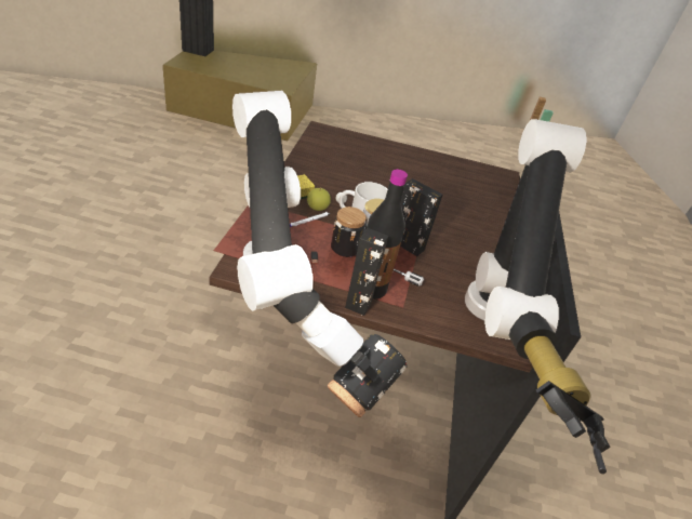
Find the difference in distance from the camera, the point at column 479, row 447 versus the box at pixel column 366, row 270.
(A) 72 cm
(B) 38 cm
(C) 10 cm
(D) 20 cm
(B)
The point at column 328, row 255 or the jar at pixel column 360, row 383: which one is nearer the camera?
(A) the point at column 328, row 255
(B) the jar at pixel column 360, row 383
(B)
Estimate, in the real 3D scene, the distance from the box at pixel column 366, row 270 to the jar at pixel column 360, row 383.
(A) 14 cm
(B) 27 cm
(B)
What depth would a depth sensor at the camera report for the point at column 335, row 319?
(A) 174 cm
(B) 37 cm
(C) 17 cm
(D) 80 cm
(D)
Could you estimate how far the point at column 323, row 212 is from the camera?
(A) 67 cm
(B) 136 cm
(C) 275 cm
(B)
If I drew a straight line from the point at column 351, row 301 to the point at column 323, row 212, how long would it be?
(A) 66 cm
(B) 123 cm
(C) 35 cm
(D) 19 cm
(C)
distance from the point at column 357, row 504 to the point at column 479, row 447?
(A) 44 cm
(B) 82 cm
(A)
